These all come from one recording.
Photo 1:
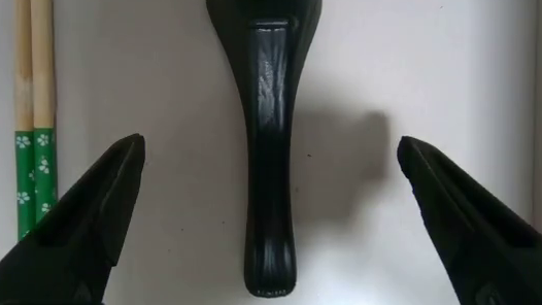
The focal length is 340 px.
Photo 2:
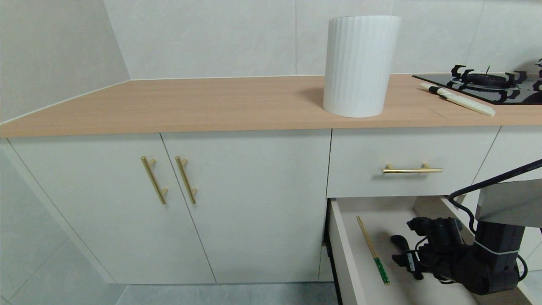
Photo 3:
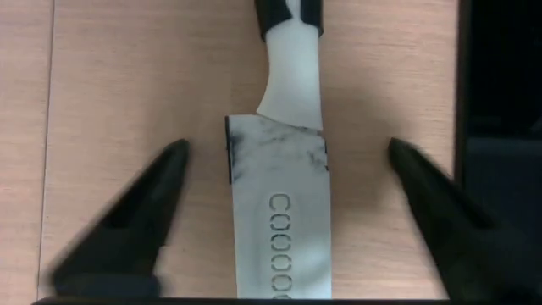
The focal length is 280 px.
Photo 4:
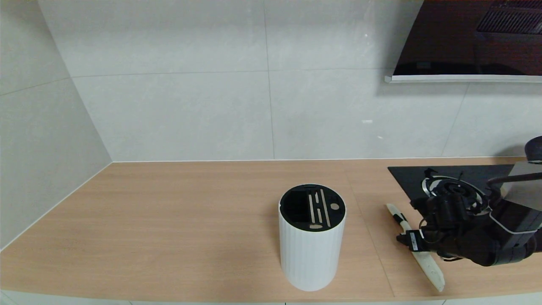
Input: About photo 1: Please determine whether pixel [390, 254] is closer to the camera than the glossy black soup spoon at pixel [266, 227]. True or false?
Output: False
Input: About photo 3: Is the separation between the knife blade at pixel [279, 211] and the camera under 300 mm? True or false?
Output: True
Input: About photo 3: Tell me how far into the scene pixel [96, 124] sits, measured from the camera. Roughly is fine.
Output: About 140 mm
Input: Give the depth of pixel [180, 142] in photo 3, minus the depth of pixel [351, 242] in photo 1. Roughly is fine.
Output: -43 mm
